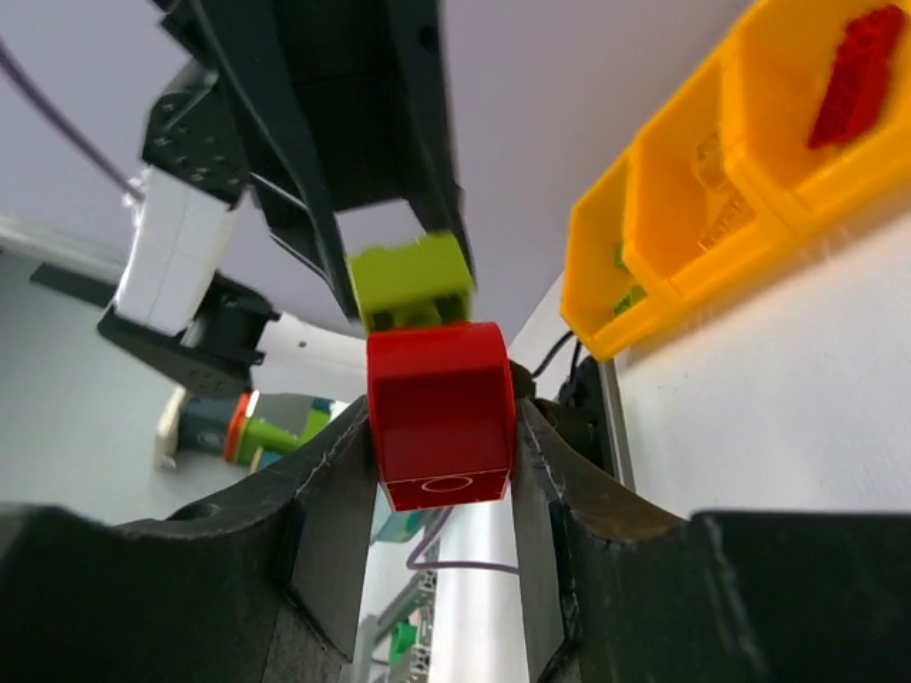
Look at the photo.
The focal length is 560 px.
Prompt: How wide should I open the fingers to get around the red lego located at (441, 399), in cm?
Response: approximately 3.2 cm

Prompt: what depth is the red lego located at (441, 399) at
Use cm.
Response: approximately 12.4 cm

